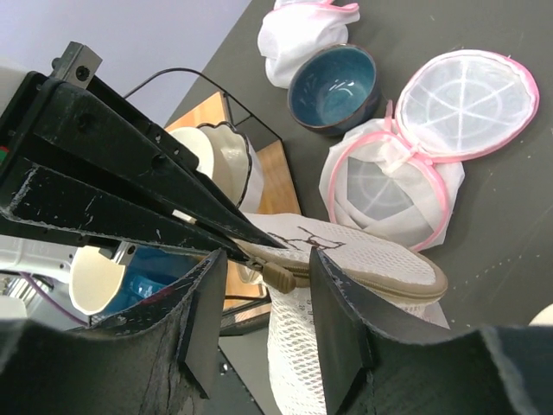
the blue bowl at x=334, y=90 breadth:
13.4 centimeters.
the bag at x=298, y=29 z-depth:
49.9 centimeters.
